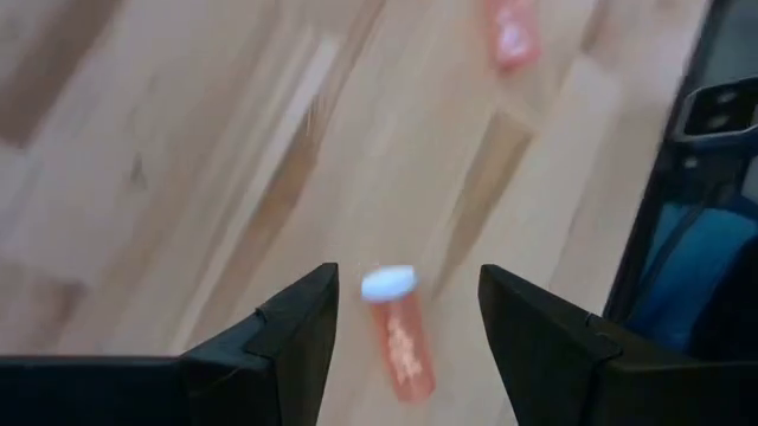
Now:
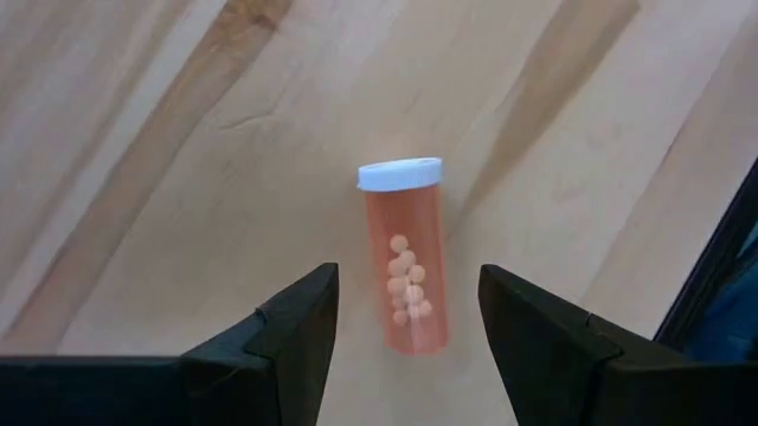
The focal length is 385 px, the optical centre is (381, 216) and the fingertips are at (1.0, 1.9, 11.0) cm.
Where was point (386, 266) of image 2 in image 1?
[387, 342]
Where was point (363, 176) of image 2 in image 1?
[364, 286]
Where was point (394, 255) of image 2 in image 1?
[391, 333]
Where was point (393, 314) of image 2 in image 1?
[396, 375]
